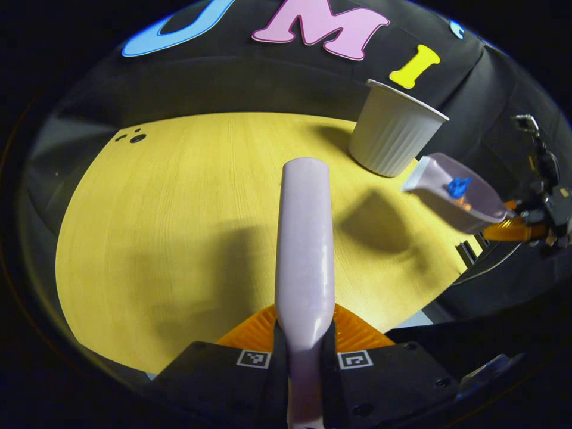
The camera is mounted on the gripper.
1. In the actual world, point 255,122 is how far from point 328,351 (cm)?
56.0 centimeters
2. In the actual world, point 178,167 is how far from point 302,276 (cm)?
34.3 centimeters
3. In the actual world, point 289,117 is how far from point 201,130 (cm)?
27.7 centimeters
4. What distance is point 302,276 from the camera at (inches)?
4.2 inches
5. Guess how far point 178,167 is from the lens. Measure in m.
0.323 meters
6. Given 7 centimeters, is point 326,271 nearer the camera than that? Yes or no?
No
